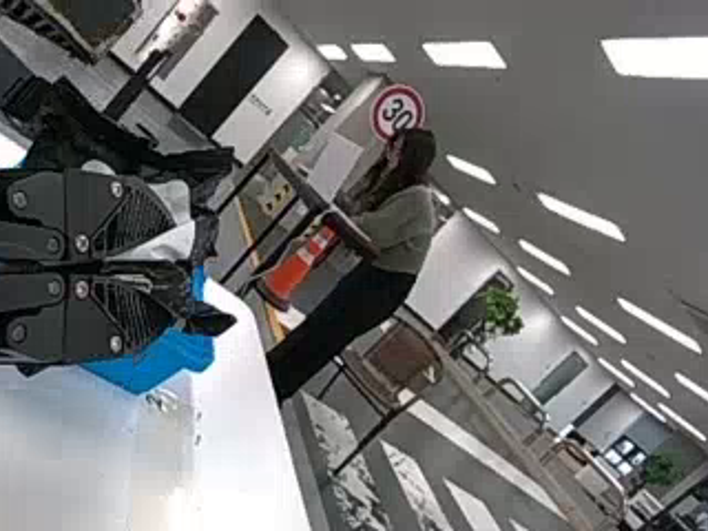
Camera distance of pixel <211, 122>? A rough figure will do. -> 6.9 m
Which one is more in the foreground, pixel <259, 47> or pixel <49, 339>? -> Pixel <49, 339>
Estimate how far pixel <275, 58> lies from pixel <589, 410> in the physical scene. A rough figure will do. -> 7.3 m
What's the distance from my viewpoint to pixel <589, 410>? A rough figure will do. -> 7.8 m
